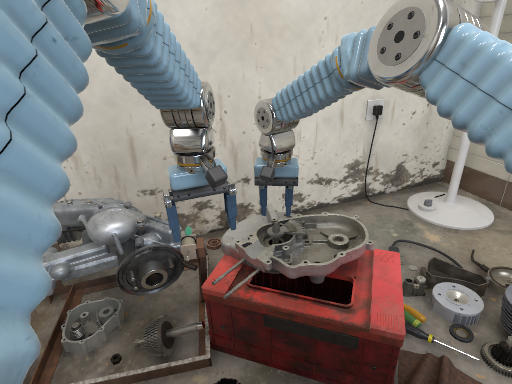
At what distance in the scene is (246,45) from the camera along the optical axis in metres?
1.064

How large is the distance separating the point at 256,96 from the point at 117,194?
60.3cm

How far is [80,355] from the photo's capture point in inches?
31.79

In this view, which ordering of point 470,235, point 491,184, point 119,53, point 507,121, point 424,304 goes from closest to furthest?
point 507,121 < point 119,53 < point 424,304 < point 470,235 < point 491,184

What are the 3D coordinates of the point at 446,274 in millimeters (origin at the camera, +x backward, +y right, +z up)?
(-1010, 606, -262)

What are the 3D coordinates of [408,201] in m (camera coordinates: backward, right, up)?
(-1.436, 0.690, -0.043)

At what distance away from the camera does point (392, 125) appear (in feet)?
4.602

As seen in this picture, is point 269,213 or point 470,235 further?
point 470,235

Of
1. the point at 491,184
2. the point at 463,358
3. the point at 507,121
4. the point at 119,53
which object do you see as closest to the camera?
the point at 507,121

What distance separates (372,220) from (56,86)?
1339mm

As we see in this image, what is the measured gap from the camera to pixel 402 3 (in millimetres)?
344

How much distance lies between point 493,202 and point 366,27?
37.56 inches

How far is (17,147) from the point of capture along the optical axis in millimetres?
108

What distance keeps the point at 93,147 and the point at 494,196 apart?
1.637 metres

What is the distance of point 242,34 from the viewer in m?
1.046

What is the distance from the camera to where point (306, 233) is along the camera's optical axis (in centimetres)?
79.9

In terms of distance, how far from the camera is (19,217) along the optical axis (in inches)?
4.14

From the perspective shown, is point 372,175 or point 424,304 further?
point 372,175

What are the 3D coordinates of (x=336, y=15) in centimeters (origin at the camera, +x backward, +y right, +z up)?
(-112.7, 28.6, 62.6)

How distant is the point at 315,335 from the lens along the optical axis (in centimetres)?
66.1

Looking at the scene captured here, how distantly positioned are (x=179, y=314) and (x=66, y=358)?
0.950 feet

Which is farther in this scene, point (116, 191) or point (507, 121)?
point (116, 191)

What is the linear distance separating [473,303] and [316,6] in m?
1.035
